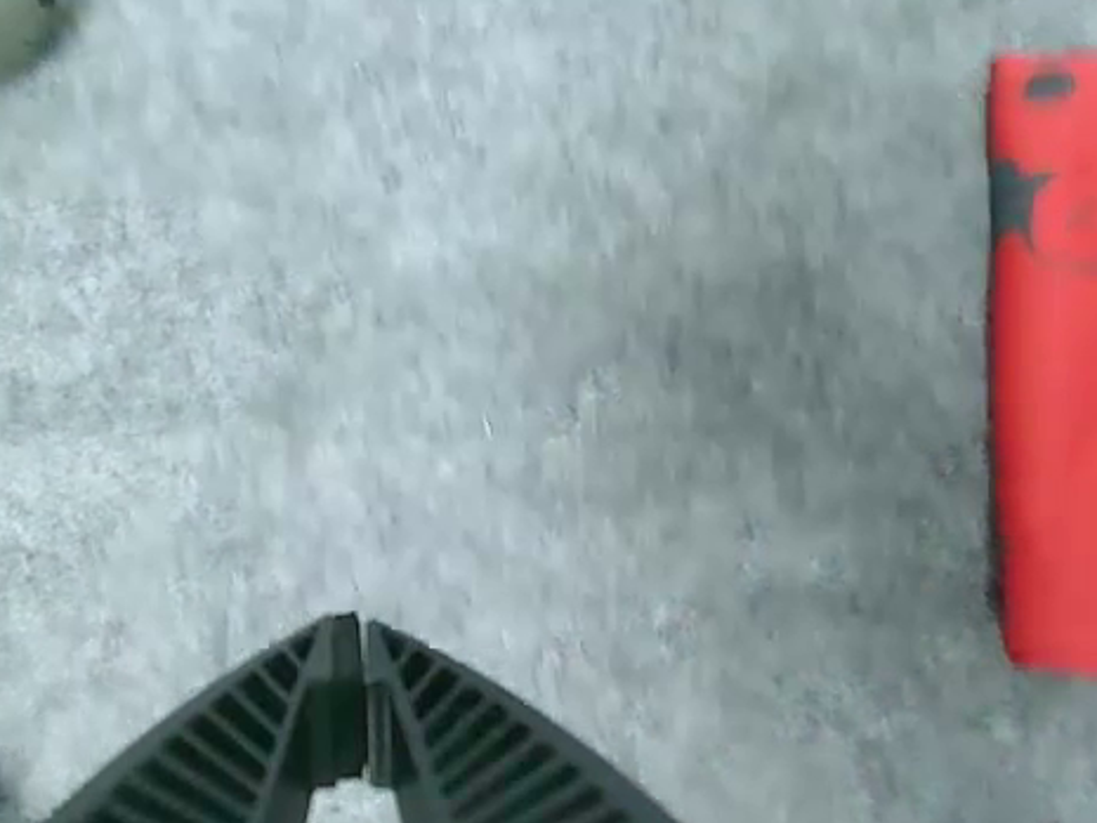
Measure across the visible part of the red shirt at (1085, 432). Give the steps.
Real span ≈ 12.4 cm
Edge pixels: (1085, 50), (1085, 675)
Span in pixels = 675 − 50 = 625 px
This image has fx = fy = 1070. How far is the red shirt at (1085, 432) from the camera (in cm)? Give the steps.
Depth = focal length × real span ÷ span in pixels = 1070 × 12.4 ÷ 625 = 21.2 cm
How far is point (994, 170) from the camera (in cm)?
22.8
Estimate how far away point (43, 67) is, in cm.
23.4
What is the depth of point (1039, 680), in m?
0.238
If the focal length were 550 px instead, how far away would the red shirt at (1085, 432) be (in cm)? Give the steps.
Depth = focal length × real span ÷ span in pixels = 550 × 12.4 ÷ 625 = 10.9 cm
